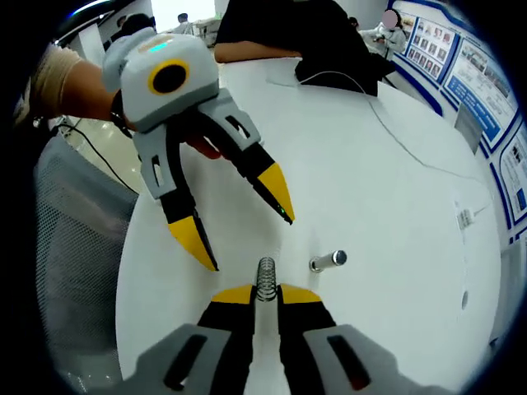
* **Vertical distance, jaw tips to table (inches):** 1.4
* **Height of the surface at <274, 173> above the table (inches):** 2.6
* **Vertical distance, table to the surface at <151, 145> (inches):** 3.7
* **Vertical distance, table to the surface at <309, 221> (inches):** 0.0
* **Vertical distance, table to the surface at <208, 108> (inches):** 3.8
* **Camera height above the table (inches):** 6.9
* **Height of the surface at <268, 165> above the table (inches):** 2.8
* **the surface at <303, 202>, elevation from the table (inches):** 0.0
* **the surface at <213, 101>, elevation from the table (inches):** 3.9
